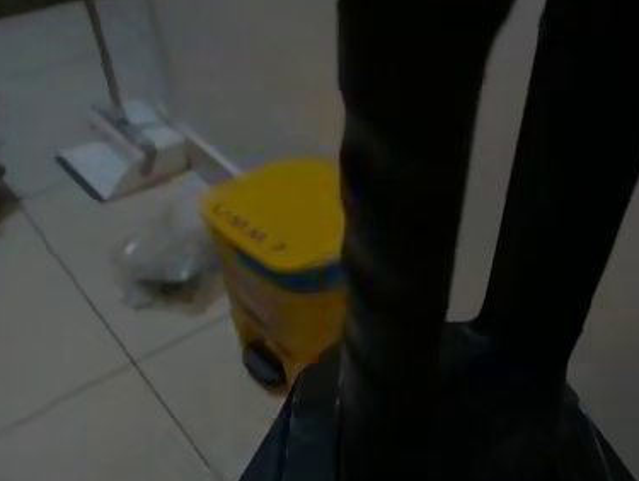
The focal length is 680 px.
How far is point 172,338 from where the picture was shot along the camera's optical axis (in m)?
1.060

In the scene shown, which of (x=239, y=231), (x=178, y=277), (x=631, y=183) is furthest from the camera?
(x=178, y=277)

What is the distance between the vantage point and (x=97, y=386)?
994 millimetres

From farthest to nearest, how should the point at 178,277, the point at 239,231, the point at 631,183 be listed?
1. the point at 178,277
2. the point at 239,231
3. the point at 631,183

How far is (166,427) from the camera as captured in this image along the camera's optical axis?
93.9 centimetres

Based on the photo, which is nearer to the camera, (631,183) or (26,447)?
(631,183)

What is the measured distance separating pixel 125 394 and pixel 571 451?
982 mm

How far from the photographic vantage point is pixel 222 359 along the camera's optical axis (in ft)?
3.368

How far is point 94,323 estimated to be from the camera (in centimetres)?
108.5

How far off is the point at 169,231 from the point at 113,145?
0.361 m

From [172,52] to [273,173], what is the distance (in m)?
0.447

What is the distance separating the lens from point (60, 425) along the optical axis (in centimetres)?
94.6

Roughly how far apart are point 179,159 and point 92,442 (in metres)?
0.606

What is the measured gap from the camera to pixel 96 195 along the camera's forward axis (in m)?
1.322

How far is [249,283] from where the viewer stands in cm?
87.3

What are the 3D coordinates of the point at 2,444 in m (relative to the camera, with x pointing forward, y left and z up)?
(0.926, 0.423, -0.273)

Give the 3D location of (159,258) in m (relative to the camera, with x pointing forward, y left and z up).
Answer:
(1.084, 0.248, -0.028)

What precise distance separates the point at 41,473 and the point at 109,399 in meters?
0.130

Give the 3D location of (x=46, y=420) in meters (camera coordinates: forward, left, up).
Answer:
(0.954, 0.375, -0.248)

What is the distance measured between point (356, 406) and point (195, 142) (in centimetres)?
129.2

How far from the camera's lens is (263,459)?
78 millimetres

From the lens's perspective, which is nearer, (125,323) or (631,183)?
(631,183)

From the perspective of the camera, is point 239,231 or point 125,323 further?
point 125,323
